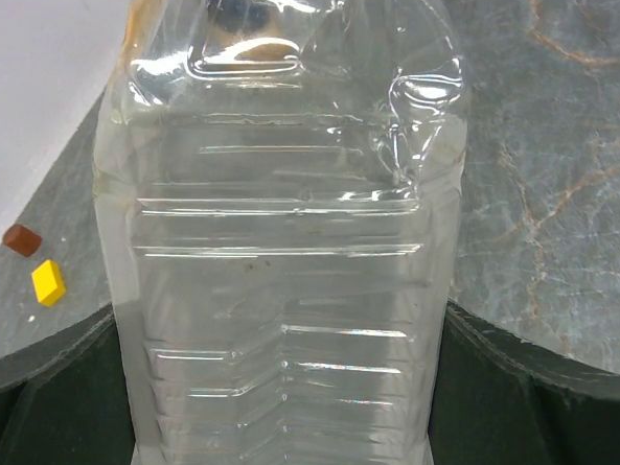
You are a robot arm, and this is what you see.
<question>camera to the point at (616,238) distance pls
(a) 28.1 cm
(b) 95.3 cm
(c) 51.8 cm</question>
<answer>(a) 28.1 cm</answer>
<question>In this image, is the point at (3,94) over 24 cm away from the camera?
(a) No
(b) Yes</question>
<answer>(b) Yes</answer>
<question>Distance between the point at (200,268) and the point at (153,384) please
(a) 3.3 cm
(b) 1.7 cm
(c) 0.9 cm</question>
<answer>(a) 3.3 cm</answer>
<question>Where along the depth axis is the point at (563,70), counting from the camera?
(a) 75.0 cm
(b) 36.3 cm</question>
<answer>(b) 36.3 cm</answer>
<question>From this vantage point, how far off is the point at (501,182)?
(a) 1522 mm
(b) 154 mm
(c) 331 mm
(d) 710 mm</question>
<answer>(c) 331 mm</answer>
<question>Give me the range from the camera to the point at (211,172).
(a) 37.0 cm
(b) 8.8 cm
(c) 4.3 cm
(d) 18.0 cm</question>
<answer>(b) 8.8 cm</answer>
